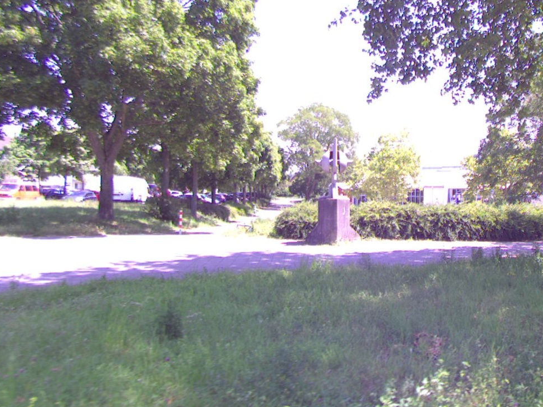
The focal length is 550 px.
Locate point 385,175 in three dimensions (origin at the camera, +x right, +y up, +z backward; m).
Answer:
(11.47, 2.71, -54.39)

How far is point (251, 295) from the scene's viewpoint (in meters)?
8.11

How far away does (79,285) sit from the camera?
32.1 ft

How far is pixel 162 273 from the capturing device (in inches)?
468

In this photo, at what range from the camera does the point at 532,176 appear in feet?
96.0

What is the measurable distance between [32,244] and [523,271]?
12.8 meters

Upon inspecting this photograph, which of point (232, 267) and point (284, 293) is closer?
point (284, 293)

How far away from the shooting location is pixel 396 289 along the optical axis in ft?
28.2

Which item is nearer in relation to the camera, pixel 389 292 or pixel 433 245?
pixel 389 292

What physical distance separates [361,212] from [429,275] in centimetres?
991

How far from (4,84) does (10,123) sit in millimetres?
8394

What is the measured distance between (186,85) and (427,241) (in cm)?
1260

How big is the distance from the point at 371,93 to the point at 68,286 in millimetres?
6735

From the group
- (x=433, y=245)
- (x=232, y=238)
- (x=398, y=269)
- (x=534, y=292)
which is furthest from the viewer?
(x=232, y=238)

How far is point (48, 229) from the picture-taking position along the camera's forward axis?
64.1ft

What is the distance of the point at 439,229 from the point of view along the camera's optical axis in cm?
1910

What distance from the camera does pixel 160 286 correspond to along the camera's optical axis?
8951 mm

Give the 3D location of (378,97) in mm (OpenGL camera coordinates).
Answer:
(2284, 2187, -11616)

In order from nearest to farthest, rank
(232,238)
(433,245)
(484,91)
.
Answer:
(484,91) < (433,245) < (232,238)

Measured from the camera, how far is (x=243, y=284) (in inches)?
385

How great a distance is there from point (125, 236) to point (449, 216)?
11104 mm

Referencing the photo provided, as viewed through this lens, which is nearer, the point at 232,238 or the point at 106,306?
the point at 106,306

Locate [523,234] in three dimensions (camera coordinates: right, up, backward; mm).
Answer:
(9294, -1086, -19188)
